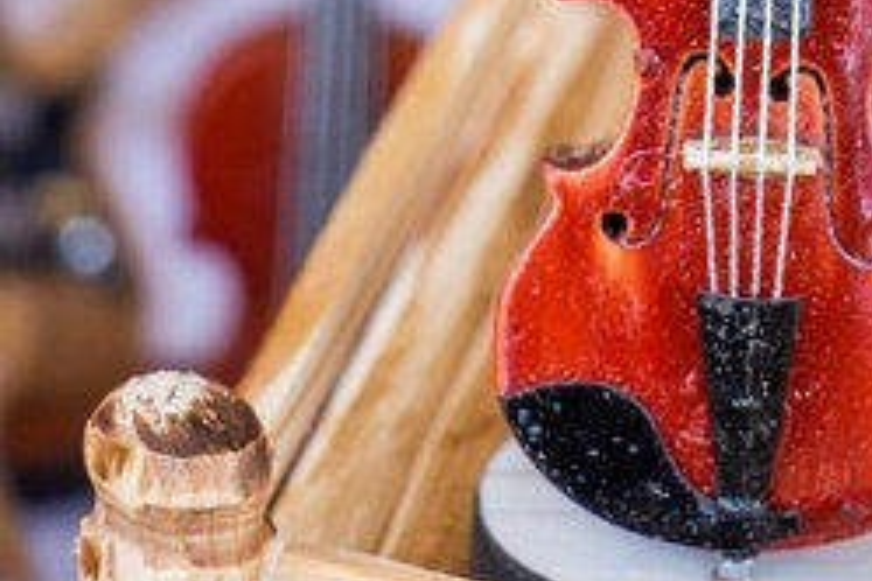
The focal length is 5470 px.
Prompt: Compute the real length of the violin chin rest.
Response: 3.0 cm.

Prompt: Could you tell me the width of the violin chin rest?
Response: 1.0 cm.

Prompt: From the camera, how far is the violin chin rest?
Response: 52.4 cm.

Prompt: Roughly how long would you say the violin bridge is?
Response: 1.3 cm.

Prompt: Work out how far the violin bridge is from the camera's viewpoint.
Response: 51.2 cm.

